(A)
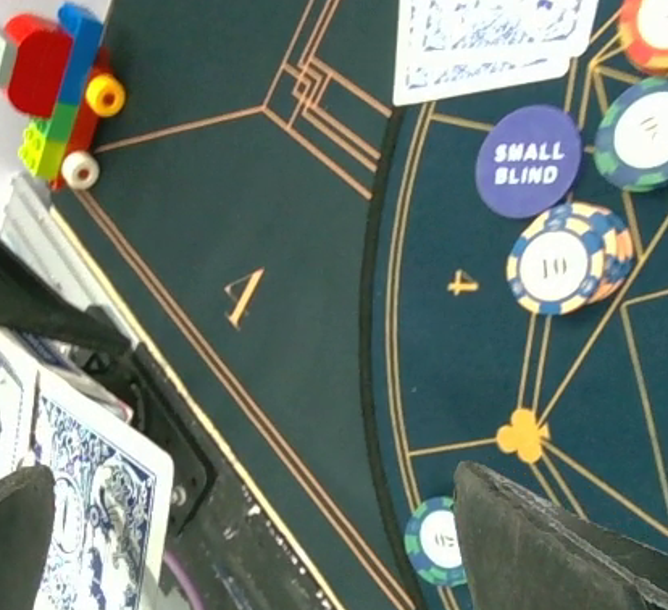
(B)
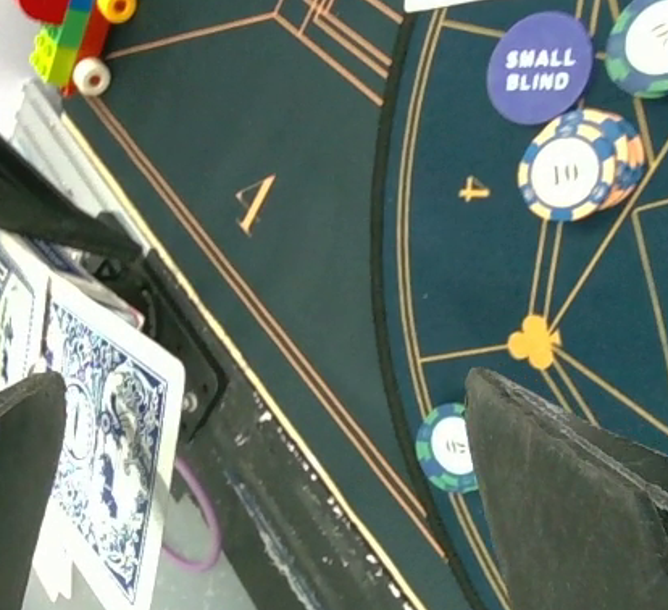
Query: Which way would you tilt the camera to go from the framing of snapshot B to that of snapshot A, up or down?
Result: up
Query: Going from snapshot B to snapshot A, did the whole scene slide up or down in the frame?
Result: down
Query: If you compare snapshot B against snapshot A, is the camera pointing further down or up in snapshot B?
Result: down
